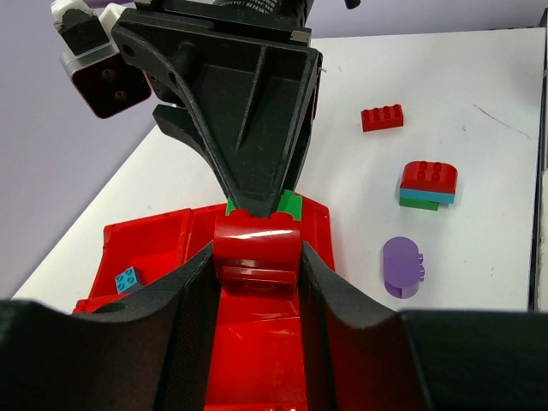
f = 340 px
[request] Work out how far pixel 361,97 is from the camera's viewpoint. Use a full sentence.
[reply] Pixel 361,97 lies at roughly 60.5 cm from the camera.
[request] What depth does the camera see the rounded red brick @ 258,248 at? Use a full sentence.
[reply] The z-distance from the camera to the rounded red brick @ 258,248 is 11.9 cm.
[request] depth of pixel 159,200
Use a full sentence.
[reply] The z-distance from the camera to pixel 159,200 is 59.0 cm.
[request] Please determine how far apart pixel 31,90 and the rounded red brick @ 258,248 are. Use a full sentence.
[reply] The actual distance between pixel 31,90 and the rounded red brick @ 258,248 is close to 59.1 cm.
[request] What is the distance between the camera and pixel 444,254? Use a full sentence.
[reply] From the lens, pixel 444,254 is about 39.3 cm away.
